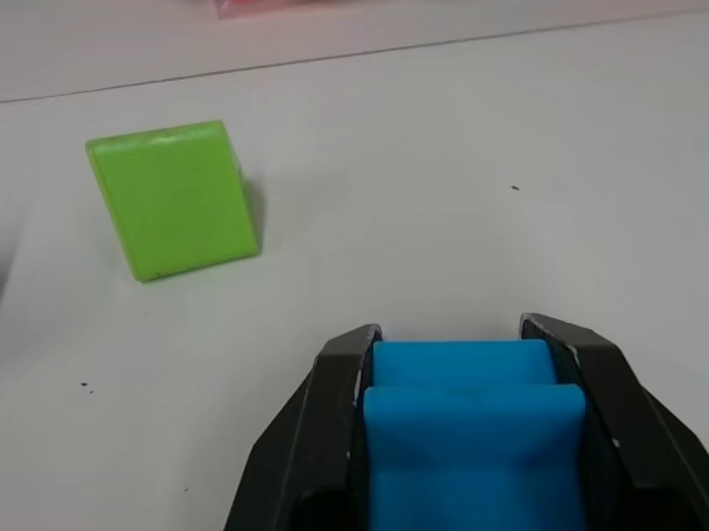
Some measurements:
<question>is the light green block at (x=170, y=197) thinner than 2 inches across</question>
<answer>yep</answer>
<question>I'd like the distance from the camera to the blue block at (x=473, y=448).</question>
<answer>roughly 2.7 inches</answer>
